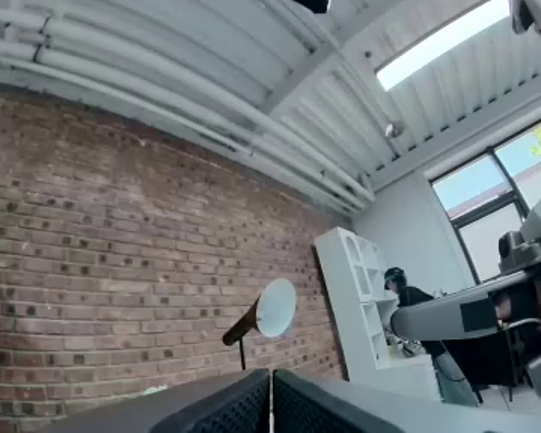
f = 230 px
* **pixel [445, 121]-pixel [157, 377] closer to camera:** Pixel [157, 377].
* **pixel [330, 328] depth:** 164 centimetres.
* **Distance (pixel [330, 328], pixel [445, 121]):** 270 centimetres.
* **pixel [363, 104] to pixel [157, 377] straight line:** 257 centimetres.
* **more distant: pixel [363, 104] or pixel [407, 68]:** Pixel [363, 104].
* **depth reading for pixel [278, 79]:** 172 centimetres.
* **pixel [278, 79] to pixel [407, 68] straight line:** 94 centimetres.
* **pixel [288, 273] depth:** 161 centimetres.
